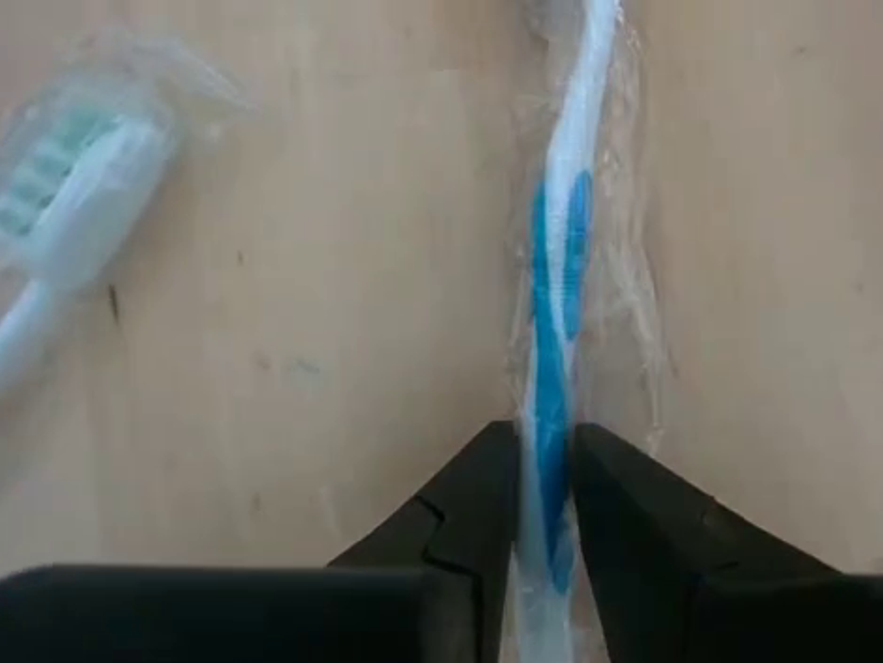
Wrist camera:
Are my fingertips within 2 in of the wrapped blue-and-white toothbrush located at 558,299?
yes

